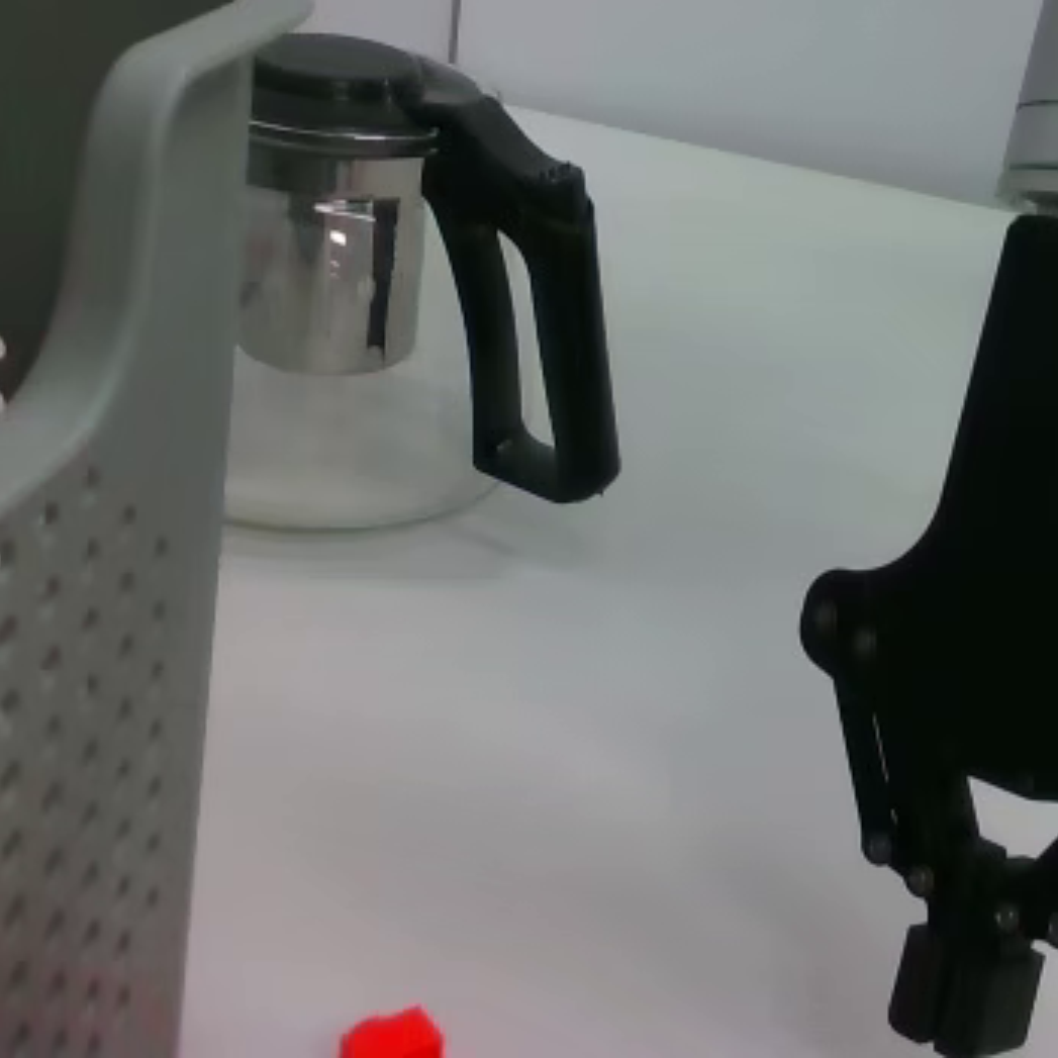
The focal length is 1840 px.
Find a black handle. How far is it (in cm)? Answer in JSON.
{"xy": [495, 186], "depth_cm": 47.7}
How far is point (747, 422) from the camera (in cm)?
62.1
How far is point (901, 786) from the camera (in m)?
0.315
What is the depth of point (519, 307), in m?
0.565
